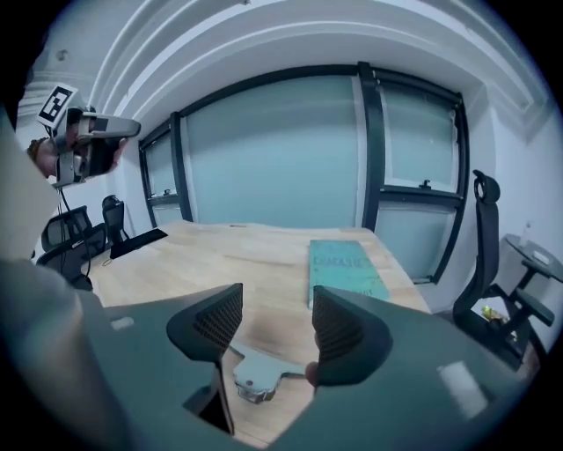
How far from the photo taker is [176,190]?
111.6cm

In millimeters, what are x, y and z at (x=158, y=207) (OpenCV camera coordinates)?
(-1586, -191, 1372)

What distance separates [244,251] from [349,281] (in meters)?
0.35

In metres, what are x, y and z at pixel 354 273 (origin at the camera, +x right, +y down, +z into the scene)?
(0.173, 0.120, 0.274)

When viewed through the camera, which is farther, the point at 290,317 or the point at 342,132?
the point at 342,132

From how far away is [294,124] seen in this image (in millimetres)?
777

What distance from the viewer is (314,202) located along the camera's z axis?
0.92 metres

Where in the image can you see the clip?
(252, 381)

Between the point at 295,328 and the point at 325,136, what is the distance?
97.5cm

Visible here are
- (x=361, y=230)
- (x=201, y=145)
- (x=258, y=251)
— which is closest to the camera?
(x=258, y=251)

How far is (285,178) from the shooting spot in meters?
0.92

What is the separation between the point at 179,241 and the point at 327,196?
927mm

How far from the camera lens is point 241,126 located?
859 mm

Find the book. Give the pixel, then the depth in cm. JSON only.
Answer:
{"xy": [345, 264], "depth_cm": 30.8}

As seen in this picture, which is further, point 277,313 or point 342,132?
point 342,132

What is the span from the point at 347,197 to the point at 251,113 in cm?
93.2

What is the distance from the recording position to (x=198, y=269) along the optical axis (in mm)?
364

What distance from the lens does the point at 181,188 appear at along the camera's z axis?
109.9 centimetres

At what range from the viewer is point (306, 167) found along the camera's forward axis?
858 millimetres
